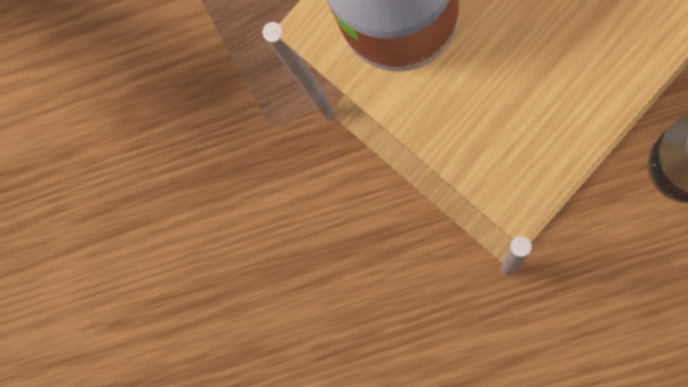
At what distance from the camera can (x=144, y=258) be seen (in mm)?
1047

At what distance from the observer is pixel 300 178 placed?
41.00 inches

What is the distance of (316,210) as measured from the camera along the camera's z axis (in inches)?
40.88

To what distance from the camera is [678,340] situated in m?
1.008

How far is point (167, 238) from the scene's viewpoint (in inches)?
41.19

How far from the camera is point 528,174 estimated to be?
727 millimetres

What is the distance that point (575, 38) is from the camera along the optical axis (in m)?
0.731

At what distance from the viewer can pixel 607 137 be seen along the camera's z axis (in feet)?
2.378

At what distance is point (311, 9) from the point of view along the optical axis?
0.744 meters
